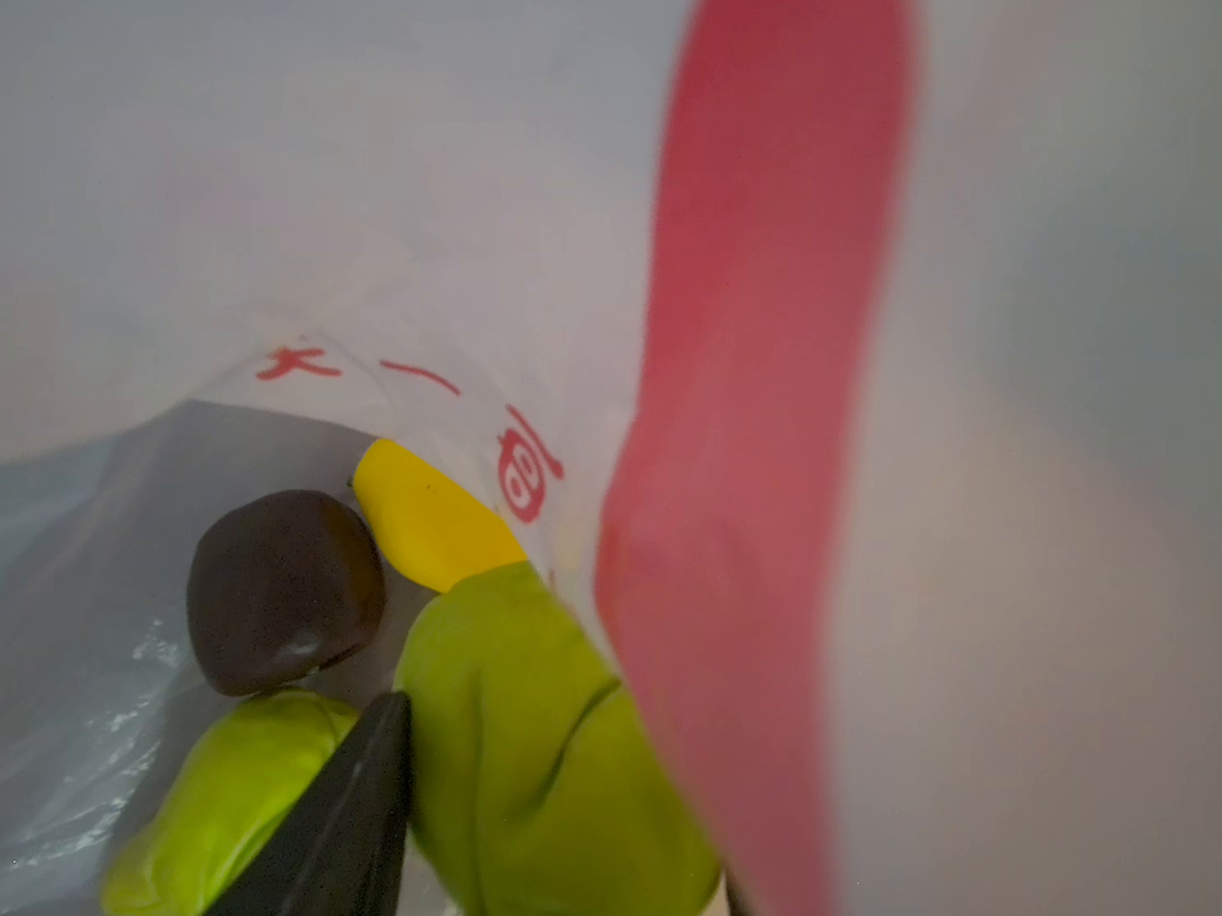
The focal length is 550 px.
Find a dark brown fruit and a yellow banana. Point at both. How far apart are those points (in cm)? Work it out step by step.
Dark brown fruit: pixel (284, 594), depth ≈ 16.6 cm
Yellow banana: pixel (429, 516), depth ≈ 17.8 cm
Gap in the image plane ≈ 4.6 cm
Depth gap = 17.8 - 16.6 = 1.2 cm
Straight-line distance = sqrt(gap in the image plane^2 + depth gap^2) = sqrt(4.6^2 + 1.2^2) = 4.8 cm
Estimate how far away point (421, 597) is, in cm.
21.5
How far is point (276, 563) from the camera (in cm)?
16.8
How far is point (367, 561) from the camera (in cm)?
18.2
